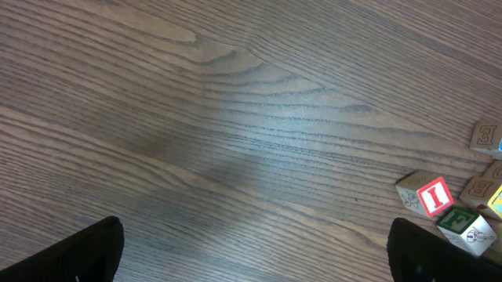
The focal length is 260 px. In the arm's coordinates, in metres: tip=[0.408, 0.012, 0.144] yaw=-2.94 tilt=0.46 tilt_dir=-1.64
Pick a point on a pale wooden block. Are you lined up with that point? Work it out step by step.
Pale wooden block: at (467, 231)
Where the gripper would land: (229, 175)
Gap right in the image ≈ 0.228 m
Gap up in the image ≈ -0.053 m
Image right, in the arm's axes = (cos(yaw), sin(yaw)) = (cos(-2.94), sin(-2.94)) = (-0.980, -0.200)
Image up, in the arm's axes = (-sin(yaw), cos(yaw)) = (0.200, -0.980)
Move = gap right * image right + gap up * image up = 0.228 * (-0.980, -0.200) + (-0.053) * (0.200, -0.980) = (-0.234, 0.006) m
Goal = tip + move = (0.408, 0.012) + (-0.234, 0.006) = (0.174, 0.018) m
Length of the move = sqrt((-0.234)^2 + 0.006^2) = 0.234 m
Lined up (within 0.02 m)? 0.234 >= 0.02, so no
